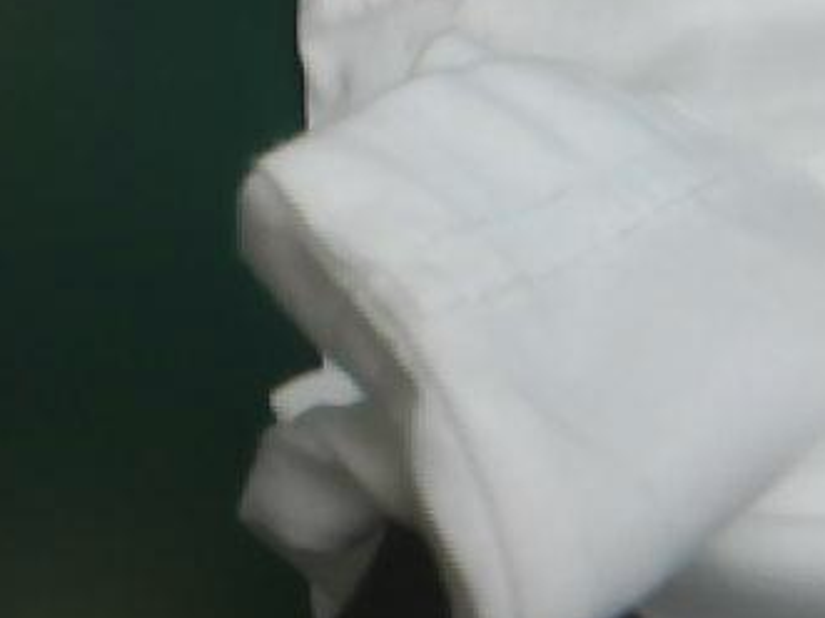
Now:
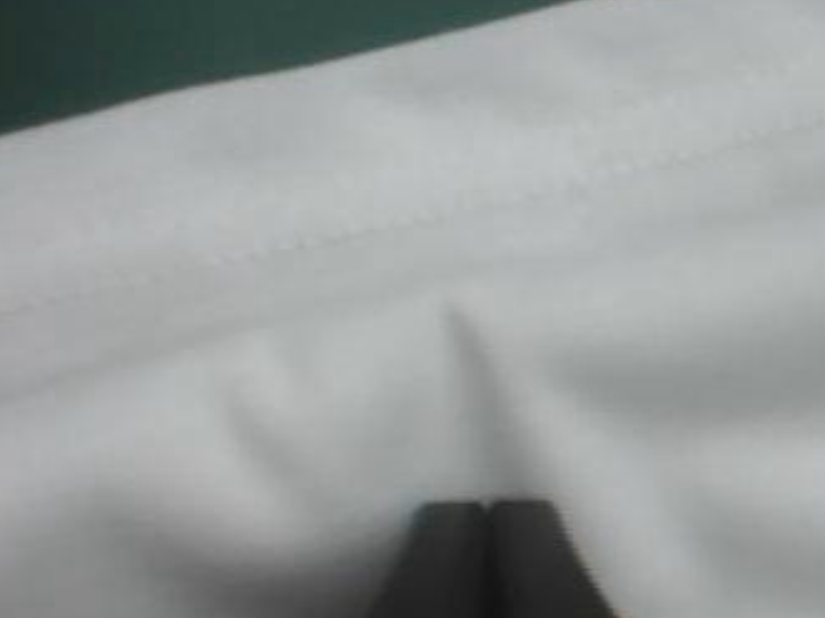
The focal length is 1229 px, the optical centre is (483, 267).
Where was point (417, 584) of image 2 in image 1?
on the gripper
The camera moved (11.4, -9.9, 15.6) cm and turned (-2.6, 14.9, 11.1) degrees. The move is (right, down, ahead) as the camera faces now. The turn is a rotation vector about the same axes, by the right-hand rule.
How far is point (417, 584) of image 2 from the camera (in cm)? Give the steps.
Same point in image 1: it moves with the camera, so can't triangulate
Depth by eye ≈ 9.8 cm
